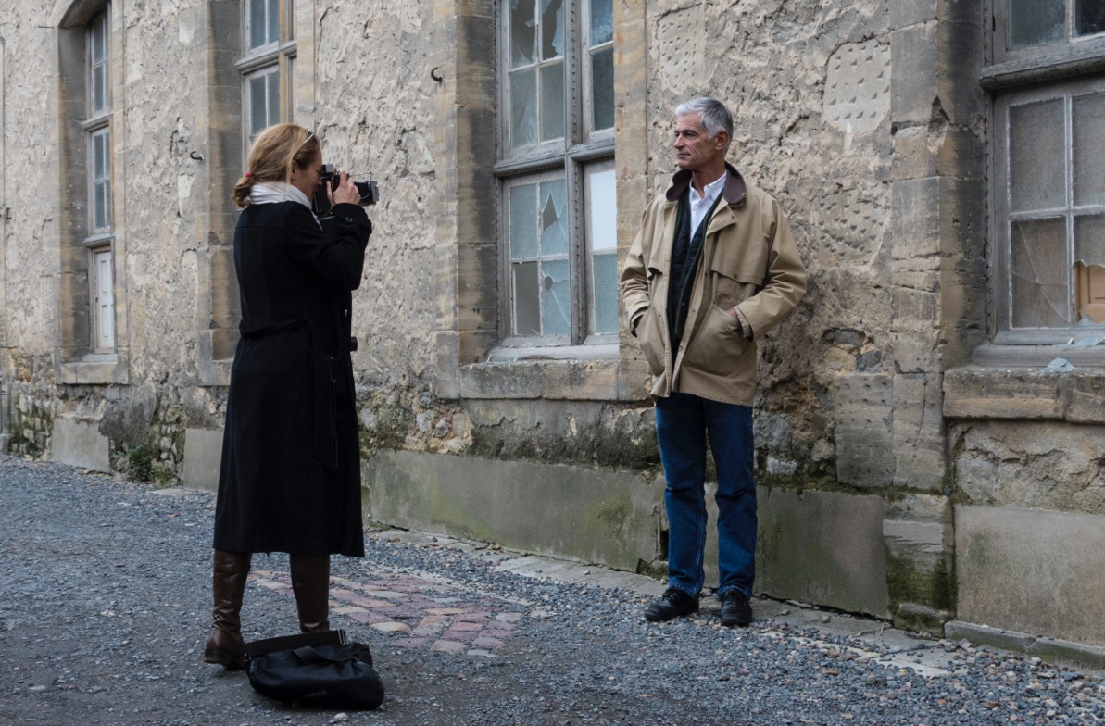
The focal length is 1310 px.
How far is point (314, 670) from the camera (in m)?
3.707
